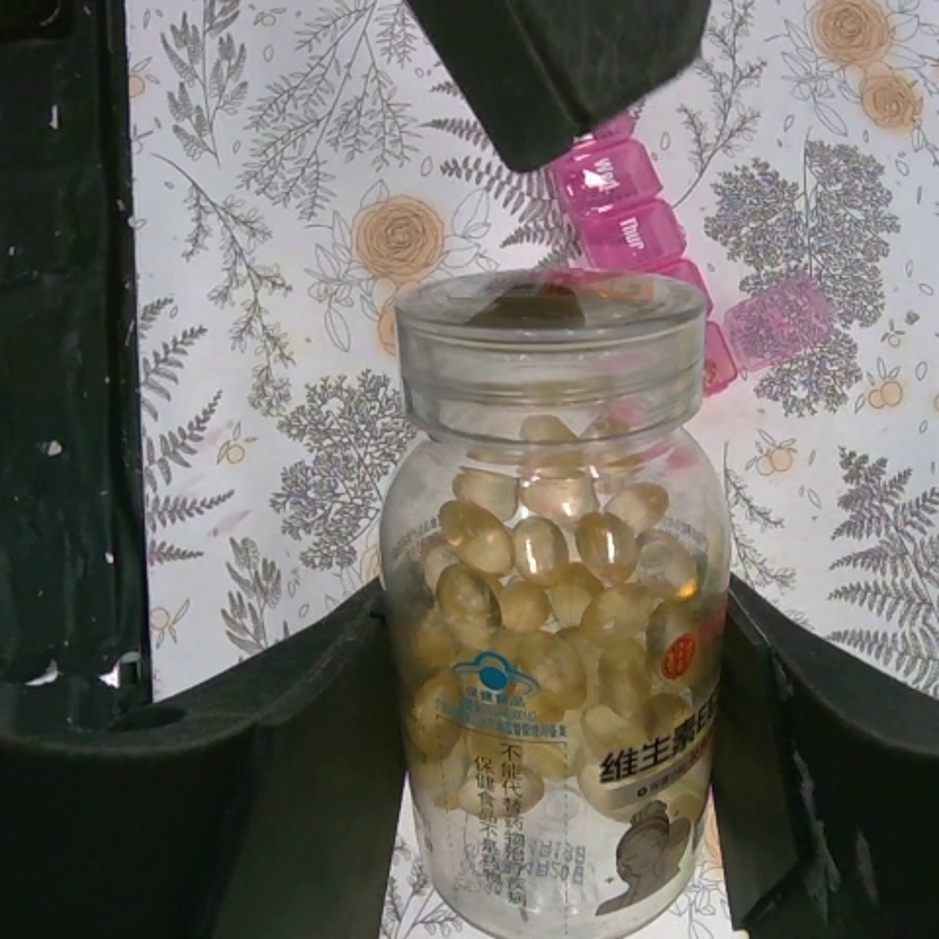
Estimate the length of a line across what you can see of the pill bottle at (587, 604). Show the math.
Real span ≈ 4.6 cm
Edges: (388, 604), (724, 604)
Span in the image = 724 − 388 = 336 px
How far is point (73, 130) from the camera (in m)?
0.336
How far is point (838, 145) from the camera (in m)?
0.355
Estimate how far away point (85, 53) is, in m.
0.341
